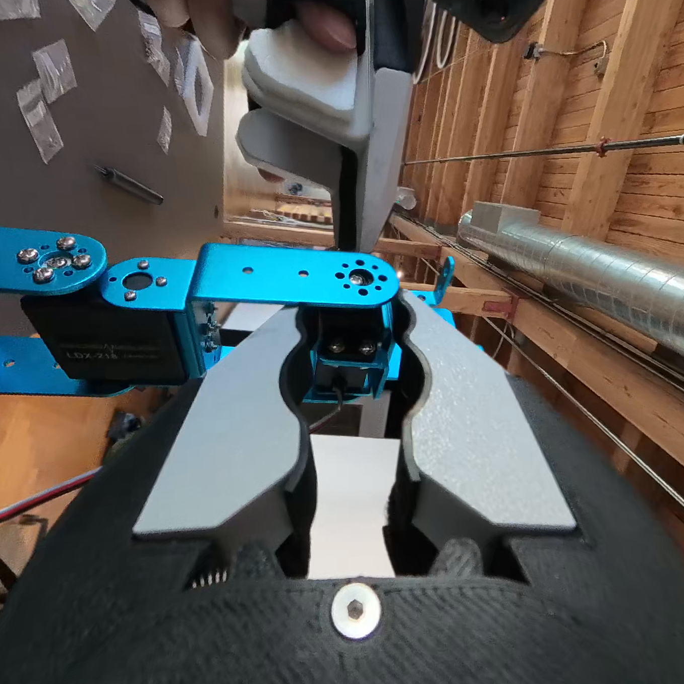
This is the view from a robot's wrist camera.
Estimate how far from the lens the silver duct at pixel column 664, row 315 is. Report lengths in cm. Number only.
159.7
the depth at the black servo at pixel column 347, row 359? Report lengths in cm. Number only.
13.6
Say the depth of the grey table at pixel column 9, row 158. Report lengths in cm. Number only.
36.0
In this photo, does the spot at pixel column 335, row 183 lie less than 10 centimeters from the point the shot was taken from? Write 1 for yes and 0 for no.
0
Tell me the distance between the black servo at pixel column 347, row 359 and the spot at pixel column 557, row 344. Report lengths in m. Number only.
2.818
